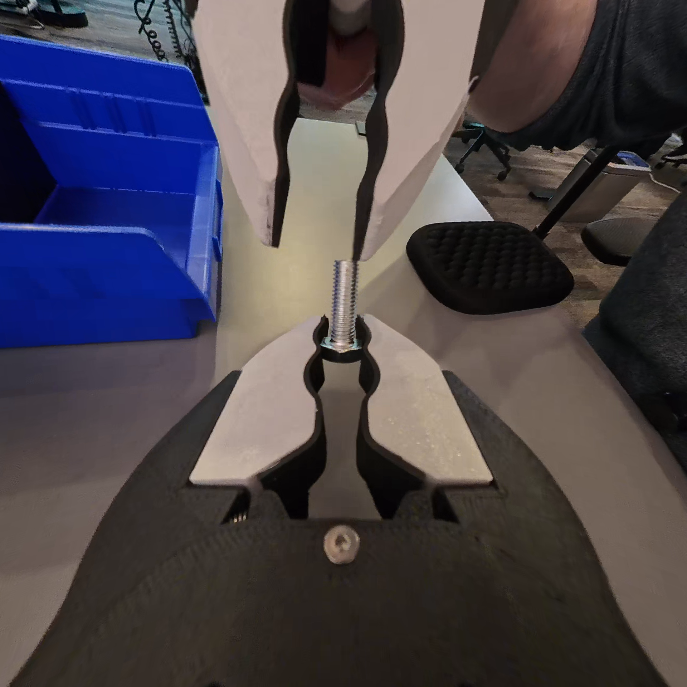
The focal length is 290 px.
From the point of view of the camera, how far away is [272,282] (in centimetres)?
26.1

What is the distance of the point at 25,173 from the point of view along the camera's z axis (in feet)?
0.777

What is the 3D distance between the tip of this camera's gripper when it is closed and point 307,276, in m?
0.144

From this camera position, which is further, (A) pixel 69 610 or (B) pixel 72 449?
(B) pixel 72 449

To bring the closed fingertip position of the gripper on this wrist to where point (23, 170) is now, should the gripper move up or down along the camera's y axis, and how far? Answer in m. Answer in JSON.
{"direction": "up", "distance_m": 0.130}

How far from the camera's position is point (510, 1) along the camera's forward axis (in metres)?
0.077

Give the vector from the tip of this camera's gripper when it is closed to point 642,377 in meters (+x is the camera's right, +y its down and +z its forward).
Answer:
(0.262, 0.041, 0.109)

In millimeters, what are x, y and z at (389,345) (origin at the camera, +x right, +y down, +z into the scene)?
(17, 1, 105)

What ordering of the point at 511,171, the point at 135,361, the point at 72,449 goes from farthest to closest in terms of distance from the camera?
the point at 511,171 → the point at 135,361 → the point at 72,449

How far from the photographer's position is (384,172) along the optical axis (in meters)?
0.084

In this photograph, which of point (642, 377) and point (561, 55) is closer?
point (561, 55)

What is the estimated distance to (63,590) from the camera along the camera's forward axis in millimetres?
132

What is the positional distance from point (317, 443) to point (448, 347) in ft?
0.689

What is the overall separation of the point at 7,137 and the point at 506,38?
37.5 centimetres

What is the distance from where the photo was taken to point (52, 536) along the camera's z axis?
0.465 ft

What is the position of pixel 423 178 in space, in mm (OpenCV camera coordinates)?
(25, -52, 91)

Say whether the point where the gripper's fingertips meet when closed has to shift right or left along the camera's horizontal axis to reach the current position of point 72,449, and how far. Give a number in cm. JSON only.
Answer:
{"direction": "left", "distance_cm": 15.3}

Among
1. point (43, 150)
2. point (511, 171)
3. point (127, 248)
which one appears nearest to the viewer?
point (127, 248)

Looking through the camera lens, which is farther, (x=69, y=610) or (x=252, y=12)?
(x=252, y=12)

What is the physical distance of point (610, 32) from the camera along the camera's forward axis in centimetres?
21.9

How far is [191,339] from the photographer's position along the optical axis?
8.45 inches

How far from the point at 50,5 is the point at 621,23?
4343mm

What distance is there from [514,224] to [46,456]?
0.477 metres

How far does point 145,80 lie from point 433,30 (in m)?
0.276

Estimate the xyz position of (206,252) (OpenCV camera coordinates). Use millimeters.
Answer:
(-93, -62, 196)

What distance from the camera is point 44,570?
0.442 feet

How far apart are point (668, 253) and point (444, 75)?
279 mm
